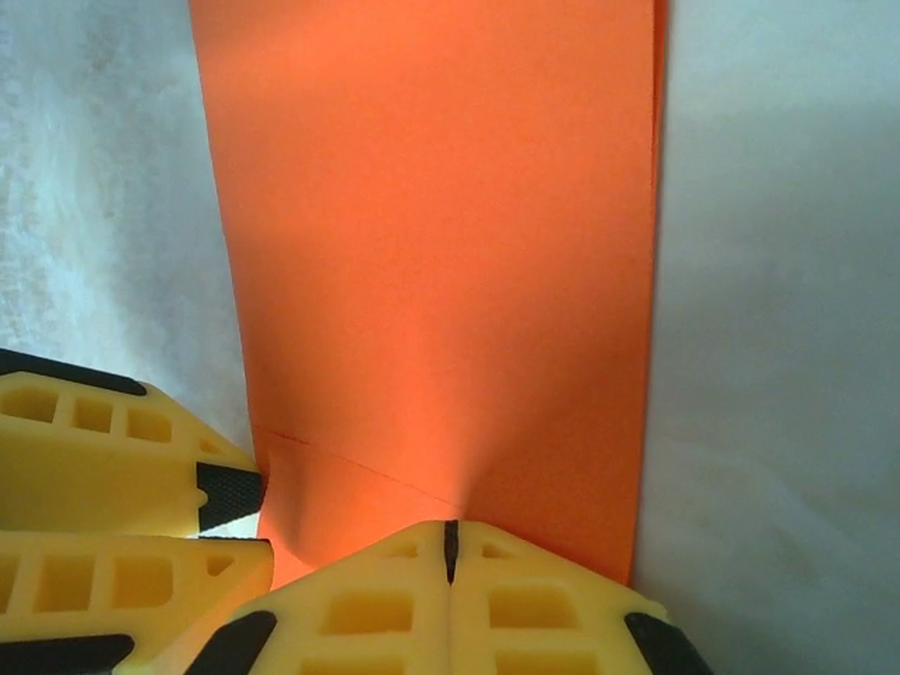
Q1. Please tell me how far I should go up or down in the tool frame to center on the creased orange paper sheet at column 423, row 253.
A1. 1.8 inches up.

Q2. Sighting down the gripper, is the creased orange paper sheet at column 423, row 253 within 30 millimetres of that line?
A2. No.

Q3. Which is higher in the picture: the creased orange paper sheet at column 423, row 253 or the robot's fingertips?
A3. The creased orange paper sheet at column 423, row 253.

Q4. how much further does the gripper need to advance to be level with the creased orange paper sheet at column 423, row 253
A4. 0.7 inches.

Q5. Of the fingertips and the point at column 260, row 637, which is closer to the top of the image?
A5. The fingertips.

